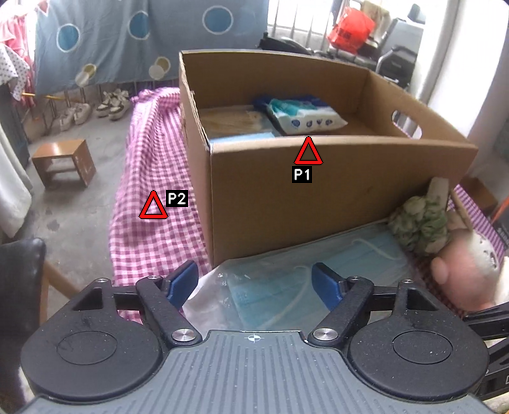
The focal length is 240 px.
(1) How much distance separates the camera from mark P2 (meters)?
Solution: 0.22 metres
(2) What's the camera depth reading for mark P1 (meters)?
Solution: 0.13 metres
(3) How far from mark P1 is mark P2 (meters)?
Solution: 0.17 metres
